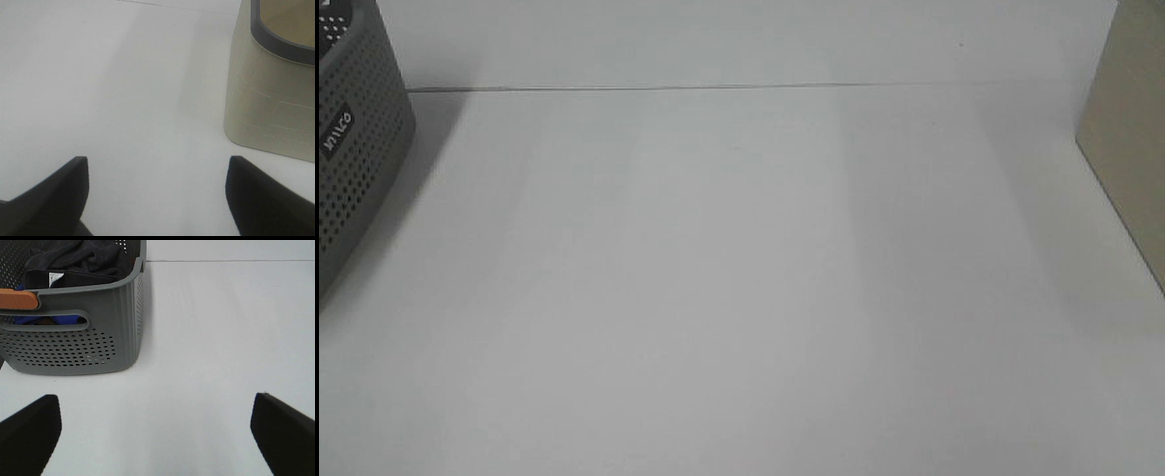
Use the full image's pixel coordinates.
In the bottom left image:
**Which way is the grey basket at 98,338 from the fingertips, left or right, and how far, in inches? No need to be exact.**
I'd say 3 inches to the left.

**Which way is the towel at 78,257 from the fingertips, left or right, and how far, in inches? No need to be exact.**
I'd say 6 inches to the left.

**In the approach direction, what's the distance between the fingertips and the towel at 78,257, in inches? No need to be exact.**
Looks like 16 inches.

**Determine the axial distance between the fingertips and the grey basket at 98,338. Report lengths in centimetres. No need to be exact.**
Estimated 24 centimetres.

